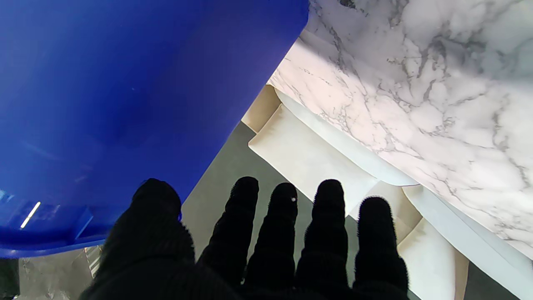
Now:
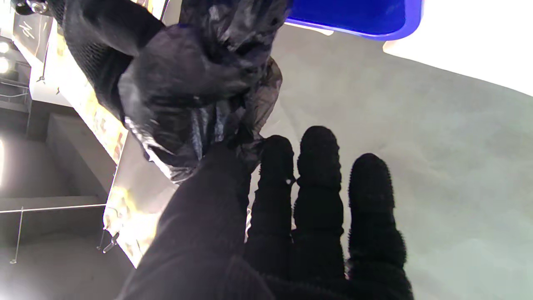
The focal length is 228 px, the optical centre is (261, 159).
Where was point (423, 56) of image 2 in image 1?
[271, 160]
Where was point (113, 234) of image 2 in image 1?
out of view
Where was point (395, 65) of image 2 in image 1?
[253, 159]
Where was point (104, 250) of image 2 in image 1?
out of view
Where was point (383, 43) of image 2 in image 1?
[249, 139]
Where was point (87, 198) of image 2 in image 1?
out of view
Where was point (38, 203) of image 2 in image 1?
out of view
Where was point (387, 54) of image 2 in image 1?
[250, 149]
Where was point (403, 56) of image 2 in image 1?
[259, 155]
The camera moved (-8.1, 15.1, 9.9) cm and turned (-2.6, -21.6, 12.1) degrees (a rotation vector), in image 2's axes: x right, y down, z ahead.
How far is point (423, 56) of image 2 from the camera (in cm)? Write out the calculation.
In image 1: (271, 160)
Lens distortion: small
With the camera's turn undone = (271, 160) rotated by (2.6, 21.6, -12.1) degrees = (361, 137)
Parallax in y = 137 - 56 = 81 px
Pixels from centre = 137 - 159 = -22 px
Depth = (focal length * move down - pixels from centre * move ahead) / parallax = (228 * 15.1 - (-22) * 9.9) / 81 = (3442.8 - (-217.8)) / 81 = 3660.6 / 81 = 45.2 cm
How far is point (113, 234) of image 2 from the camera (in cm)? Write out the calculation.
In image 1: out of view, so can't triangulate
Estimated depth ~ 105.7 cm
